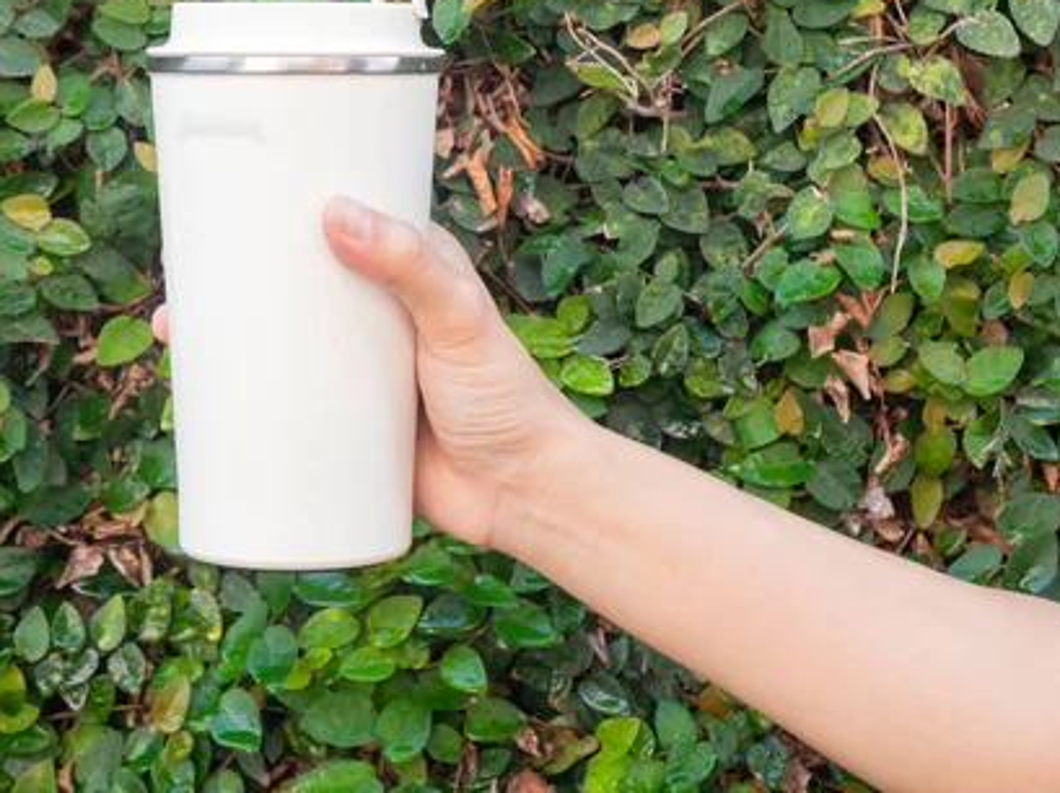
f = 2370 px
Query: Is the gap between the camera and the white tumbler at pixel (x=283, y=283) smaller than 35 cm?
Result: no
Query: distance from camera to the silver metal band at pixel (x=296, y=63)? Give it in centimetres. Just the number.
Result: 72.1
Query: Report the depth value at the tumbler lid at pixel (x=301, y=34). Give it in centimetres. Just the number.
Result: 72.8
